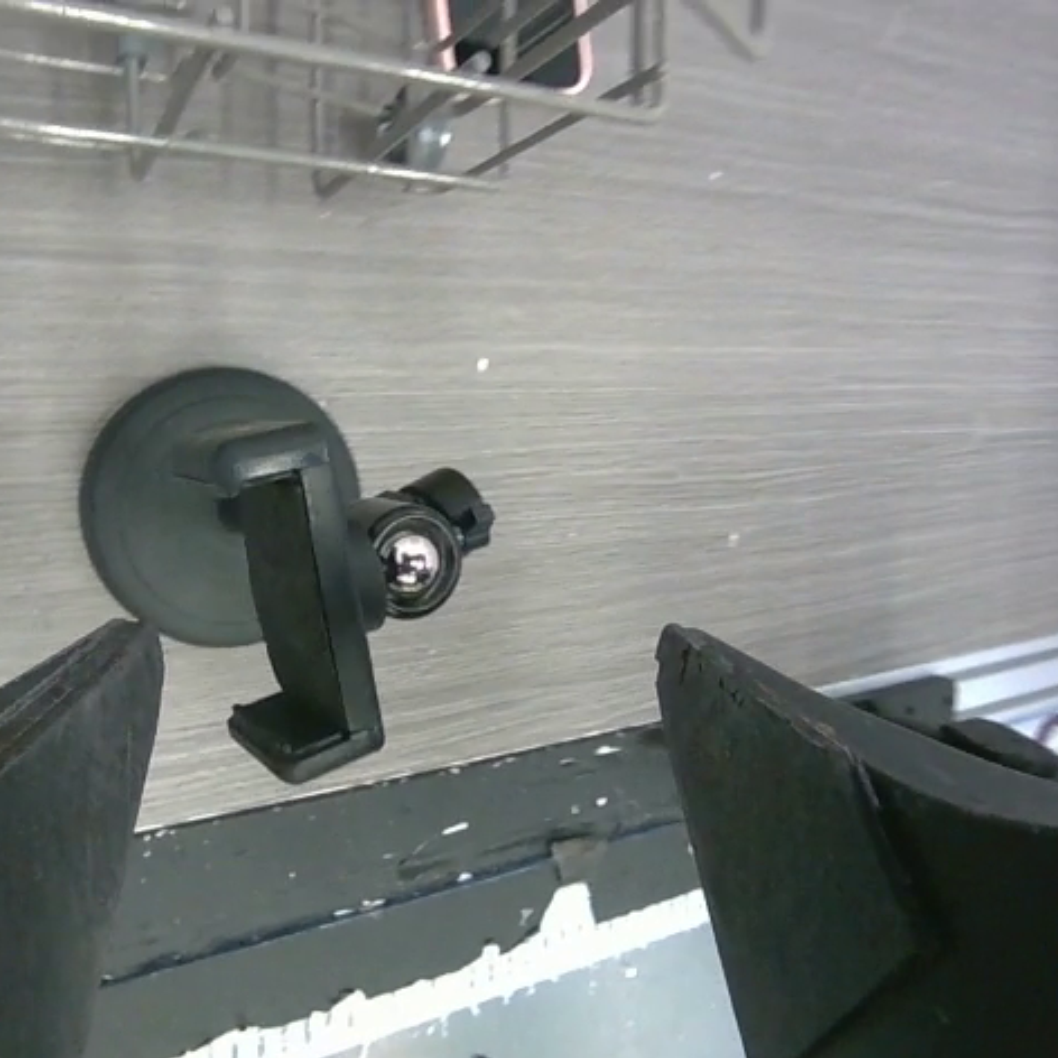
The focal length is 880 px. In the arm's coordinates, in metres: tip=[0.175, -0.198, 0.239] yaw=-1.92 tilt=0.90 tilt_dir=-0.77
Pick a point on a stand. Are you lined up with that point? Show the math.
Stand: at (214, 530)
Going straight down, the gripper lands at: (331, 618)
Error right in the picture ≈ 0.020 m, ignoring height (the point only appears left of the landing spot because of the viewpoint)
Error up in the picture ≈ 0.006 m
Picture right, in the arm's axes = (cos(yaw), sin(yaw)) = (cos(-1.92), sin(-1.92)) = (-0.342, -0.940)
Picture up, in the arm's axes = (-sin(yaw), cos(yaw)) = (0.940, -0.342)
Move = error right × picture right + error up × picture up = 0.020 × (-0.342, -0.940) + 0.006 × (0.940, -0.342) = (-0.001, -0.021) m
New position = tip + move = (0.175, -0.198) + (-0.001, -0.021) = (0.174, -0.219) m
Length of the move = √((-0.001)² + (-0.021)²) = 0.021 m
Lined up (within 0.02 m)? 0.021 ≥ 0.02, so no
